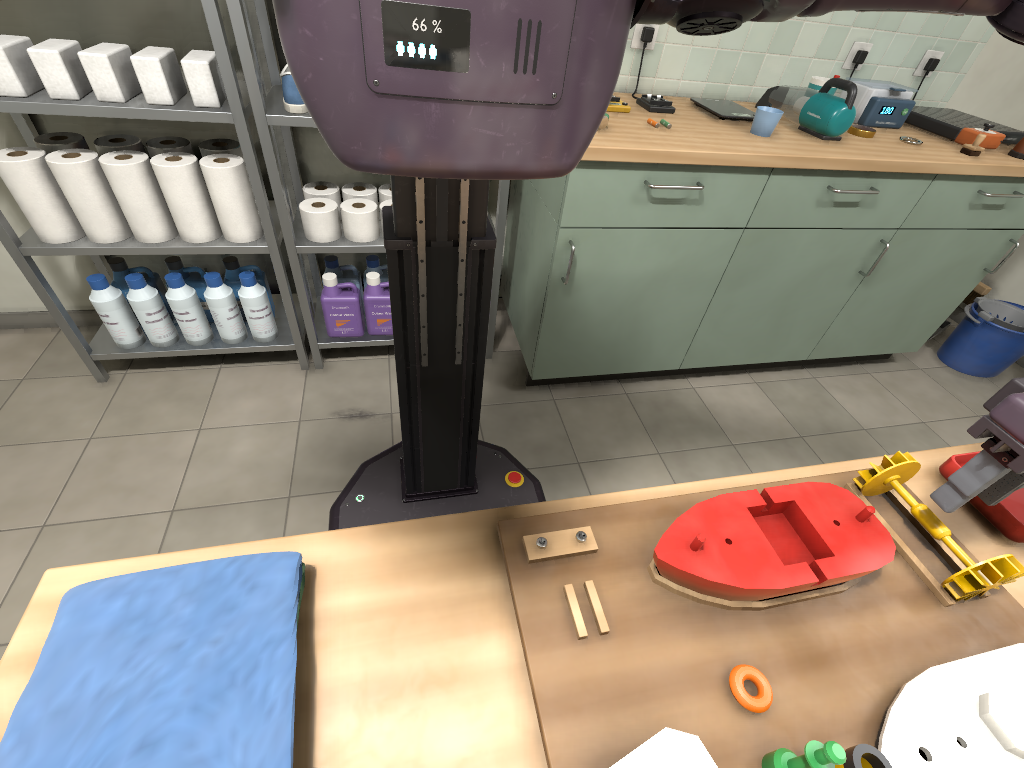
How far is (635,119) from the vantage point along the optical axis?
138.2 cm

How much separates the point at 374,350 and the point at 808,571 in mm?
1697

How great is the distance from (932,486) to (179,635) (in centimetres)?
81.8

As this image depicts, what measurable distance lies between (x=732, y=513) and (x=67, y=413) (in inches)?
76.46

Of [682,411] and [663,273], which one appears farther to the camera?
[682,411]

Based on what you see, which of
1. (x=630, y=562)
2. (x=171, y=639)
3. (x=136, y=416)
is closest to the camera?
(x=171, y=639)

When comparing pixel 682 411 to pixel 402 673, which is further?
pixel 682 411

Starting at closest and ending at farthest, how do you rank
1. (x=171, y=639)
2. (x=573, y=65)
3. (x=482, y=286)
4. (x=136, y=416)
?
(x=171, y=639) → (x=573, y=65) → (x=482, y=286) → (x=136, y=416)

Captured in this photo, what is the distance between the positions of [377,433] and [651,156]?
1163 mm

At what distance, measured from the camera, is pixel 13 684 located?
1.146 ft

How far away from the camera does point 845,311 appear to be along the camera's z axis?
1.804 meters

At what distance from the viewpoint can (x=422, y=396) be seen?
88.5cm

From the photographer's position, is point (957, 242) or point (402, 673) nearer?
point (402, 673)

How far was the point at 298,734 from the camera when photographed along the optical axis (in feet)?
1.134

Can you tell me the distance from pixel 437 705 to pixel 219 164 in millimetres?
1443

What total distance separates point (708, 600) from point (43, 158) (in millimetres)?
1766

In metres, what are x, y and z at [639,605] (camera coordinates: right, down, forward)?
(0.116, 0.201, 0.425)

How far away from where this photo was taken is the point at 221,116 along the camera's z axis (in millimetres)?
1166

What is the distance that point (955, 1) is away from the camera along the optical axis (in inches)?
15.63

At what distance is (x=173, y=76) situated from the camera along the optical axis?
115.9 cm

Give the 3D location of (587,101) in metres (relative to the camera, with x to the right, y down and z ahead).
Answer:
(0.068, -0.253, 0.420)

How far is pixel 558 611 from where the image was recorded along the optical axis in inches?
16.29

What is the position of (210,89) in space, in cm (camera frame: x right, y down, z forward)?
(-73.8, -72.1, 114.5)
